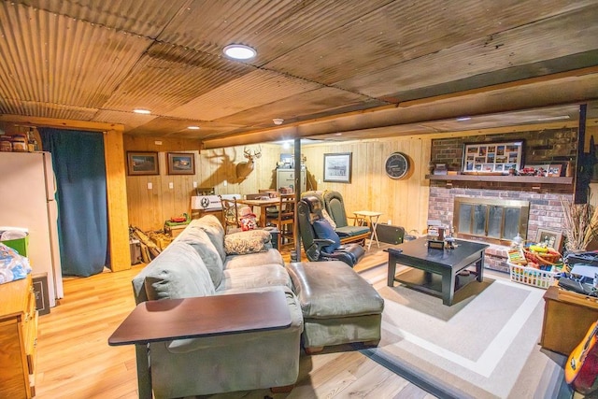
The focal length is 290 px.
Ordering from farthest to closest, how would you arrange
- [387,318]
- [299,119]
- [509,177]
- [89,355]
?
[509,177] → [299,119] → [387,318] → [89,355]

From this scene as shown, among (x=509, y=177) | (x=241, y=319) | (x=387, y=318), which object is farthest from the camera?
(x=509, y=177)

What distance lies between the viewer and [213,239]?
10.2 feet

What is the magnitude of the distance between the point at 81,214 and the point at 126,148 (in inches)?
65.2

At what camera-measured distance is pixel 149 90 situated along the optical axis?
7.27 feet

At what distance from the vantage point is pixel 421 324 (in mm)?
2779

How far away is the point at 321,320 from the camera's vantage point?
2.29m

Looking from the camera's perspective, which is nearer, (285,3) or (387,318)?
(285,3)

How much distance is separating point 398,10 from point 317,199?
3.11m

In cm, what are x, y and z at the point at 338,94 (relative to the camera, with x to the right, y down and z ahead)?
(32, -84, 237)

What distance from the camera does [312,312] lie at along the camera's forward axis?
7.43 ft

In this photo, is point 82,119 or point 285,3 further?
point 82,119

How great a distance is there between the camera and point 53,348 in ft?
8.06

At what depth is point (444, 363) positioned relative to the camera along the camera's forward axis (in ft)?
7.30

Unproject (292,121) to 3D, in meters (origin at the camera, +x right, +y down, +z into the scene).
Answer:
(-0.08, -0.98, 3.70)

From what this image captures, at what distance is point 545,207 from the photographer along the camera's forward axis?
4.08 m

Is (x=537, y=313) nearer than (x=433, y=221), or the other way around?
(x=537, y=313)

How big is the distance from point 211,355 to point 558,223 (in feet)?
15.2

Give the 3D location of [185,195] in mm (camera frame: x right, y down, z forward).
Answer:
(-2297, -76, 5961)

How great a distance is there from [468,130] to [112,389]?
208 inches

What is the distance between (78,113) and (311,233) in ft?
9.88

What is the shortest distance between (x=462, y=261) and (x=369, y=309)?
1526 millimetres

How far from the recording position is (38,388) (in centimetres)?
201
